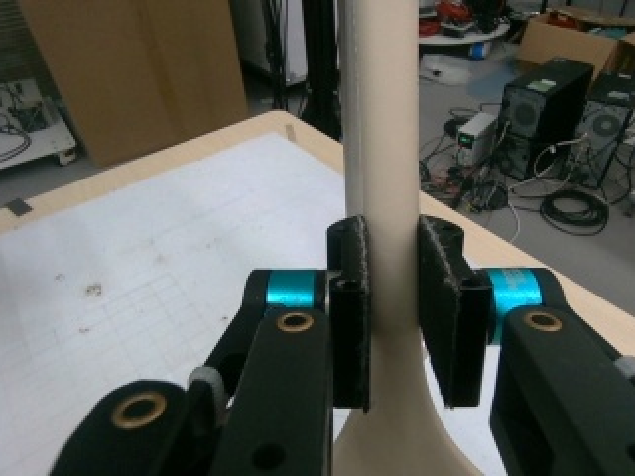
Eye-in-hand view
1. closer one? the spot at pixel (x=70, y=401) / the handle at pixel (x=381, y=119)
handle at pixel (x=381, y=119)
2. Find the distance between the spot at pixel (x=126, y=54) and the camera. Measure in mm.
1736
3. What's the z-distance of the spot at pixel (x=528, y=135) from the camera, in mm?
1524
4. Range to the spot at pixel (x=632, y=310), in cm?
116
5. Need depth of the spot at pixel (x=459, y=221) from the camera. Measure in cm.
54
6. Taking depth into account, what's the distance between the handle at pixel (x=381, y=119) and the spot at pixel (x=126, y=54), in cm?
194
